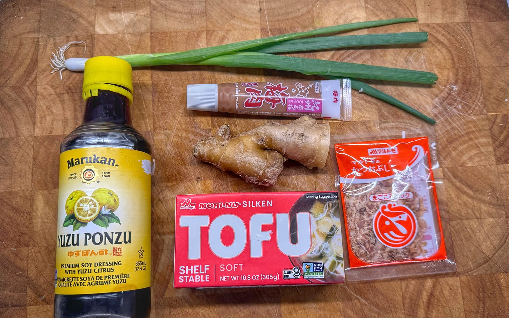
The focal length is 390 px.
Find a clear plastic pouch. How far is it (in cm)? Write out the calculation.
Pixel: (390, 205)
Edge pixels: (377, 134), (403, 274)
Apparent size = sqrt((403 - 377)^2 + (274 - 134)^2) = 142 px
Real size ≈ 11.0 cm
Depth = focal length * real size / apparent size = 390 * 11.0 / 142 = 30.2 cm
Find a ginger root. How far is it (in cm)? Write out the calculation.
Pixel: (266, 149)
Edge pixels: (195, 157), (328, 141)
Apparent size = sqrt((328 - 195)^2 + (157 - 141)^2) = 134 px
Real size ≈ 10.0 cm
Depth = focal length * real size / apparent size = 390 * 10.0 / 134 = 29.1 cm
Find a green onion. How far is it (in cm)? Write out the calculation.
Pixel: (247, 44)
Edge pixels: (117, 56), (414, 18)
Apparent size = sqrt((414 - 117)^2 + (56 - 18)^2) = 299 px
Real size ≈ 23.7 cm
Depth = focal length * real size / apparent size = 390 * 23.7 / 299 = 30.9 cm
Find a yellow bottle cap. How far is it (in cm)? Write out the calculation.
Pixel: (107, 77)
Edge pixels: (84, 75), (131, 79)
Apparent size = sqrt((131 - 84)^2 + (79 - 75)^2) = 47 px
Real size ≈ 3.2 cm
Depth = focal length * real size / apparent size = 390 * 3.2 / 47 = 26.6 cm
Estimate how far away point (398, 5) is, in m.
0.333
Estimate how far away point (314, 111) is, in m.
0.309
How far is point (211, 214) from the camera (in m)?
0.266
